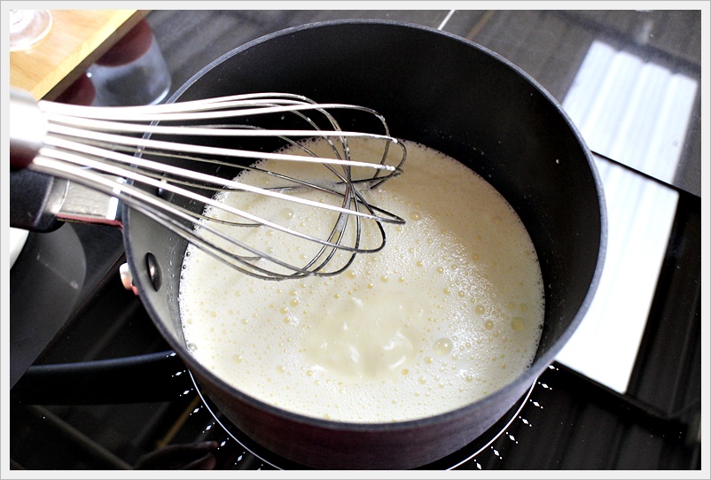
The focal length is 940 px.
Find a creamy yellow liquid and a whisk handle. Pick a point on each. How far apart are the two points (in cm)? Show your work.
Creamy yellow liquid: pixel (379, 306), depth ~ 39.2 cm
Whisk handle: pixel (25, 128), depth ~ 29.8 cm
Gap in the image plane ~ 13.1 cm
Depth gap = 39.2 - 29.8 = 9.4 cm
Total distance = sqrt(gap in the image plane**2 + depth gap**2) = sqrt(13.1**2 + 9.4**2) = 16.1 cm
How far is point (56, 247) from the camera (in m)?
0.42
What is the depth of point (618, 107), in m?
0.46
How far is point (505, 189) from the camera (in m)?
0.43
